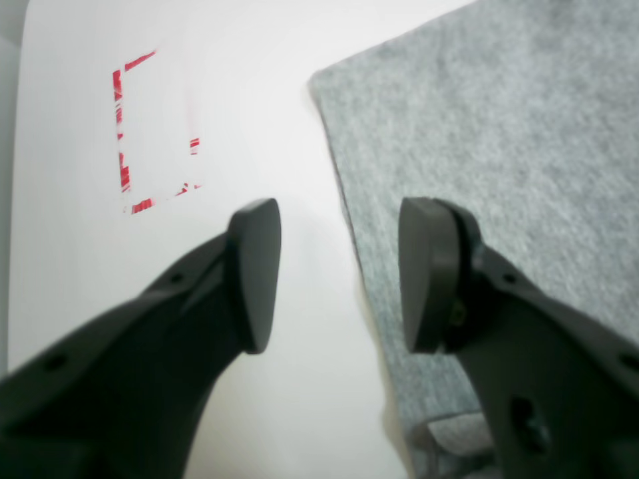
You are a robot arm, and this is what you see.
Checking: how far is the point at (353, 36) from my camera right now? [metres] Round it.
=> about 0.27 metres
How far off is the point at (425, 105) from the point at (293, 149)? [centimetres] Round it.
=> about 10 centimetres
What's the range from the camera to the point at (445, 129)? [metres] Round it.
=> about 0.22 metres
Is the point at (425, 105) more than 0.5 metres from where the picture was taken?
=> no
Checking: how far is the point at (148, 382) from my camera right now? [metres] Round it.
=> about 0.07 metres
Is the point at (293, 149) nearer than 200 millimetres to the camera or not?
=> no
